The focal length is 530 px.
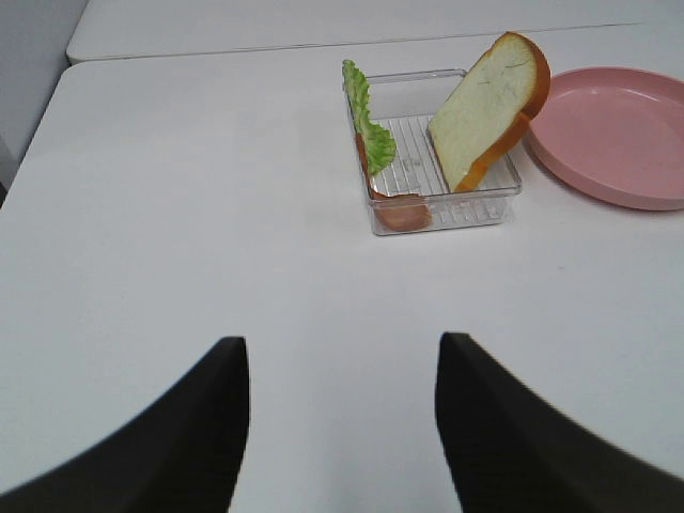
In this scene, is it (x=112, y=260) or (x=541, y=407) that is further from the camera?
(x=112, y=260)

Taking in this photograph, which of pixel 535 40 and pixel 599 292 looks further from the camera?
pixel 535 40

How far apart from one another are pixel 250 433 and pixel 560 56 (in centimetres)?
58.3

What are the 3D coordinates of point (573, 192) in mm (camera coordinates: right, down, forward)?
(226, -39, 512)

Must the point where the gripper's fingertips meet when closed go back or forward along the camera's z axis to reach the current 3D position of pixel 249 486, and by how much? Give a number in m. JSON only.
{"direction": "forward", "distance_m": 0.220}

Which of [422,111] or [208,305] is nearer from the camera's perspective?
[208,305]

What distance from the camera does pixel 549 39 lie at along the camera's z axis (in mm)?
699

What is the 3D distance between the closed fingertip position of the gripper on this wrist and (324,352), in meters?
0.289

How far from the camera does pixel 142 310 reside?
43.2 centimetres

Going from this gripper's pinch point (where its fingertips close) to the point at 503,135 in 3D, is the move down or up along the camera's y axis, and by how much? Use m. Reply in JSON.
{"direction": "up", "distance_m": 0.116}

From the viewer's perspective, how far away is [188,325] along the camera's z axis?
42.1cm

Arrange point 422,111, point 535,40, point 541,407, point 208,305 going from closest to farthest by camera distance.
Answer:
1. point 541,407
2. point 208,305
3. point 422,111
4. point 535,40

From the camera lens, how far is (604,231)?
480 millimetres

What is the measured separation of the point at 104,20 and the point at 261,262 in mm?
514

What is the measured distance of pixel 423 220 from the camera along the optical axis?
471 millimetres

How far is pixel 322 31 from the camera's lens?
0.727 meters

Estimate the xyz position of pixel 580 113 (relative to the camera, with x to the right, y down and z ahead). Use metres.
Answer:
(0.265, -0.130, 0.583)

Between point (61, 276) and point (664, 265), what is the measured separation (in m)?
0.515

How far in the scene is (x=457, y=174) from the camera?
49.7 centimetres

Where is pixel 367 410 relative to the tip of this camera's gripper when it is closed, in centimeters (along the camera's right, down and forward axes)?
(2.0, 9.4, 25.2)

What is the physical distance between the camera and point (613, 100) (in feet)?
1.952

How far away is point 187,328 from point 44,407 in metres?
0.110

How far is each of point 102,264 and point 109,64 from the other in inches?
13.31

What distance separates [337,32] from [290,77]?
122 mm

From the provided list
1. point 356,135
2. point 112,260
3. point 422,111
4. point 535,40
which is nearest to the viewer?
point 112,260

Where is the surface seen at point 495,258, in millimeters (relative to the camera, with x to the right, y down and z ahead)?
(136, 22, 462)

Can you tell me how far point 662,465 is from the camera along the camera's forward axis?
0.344 metres
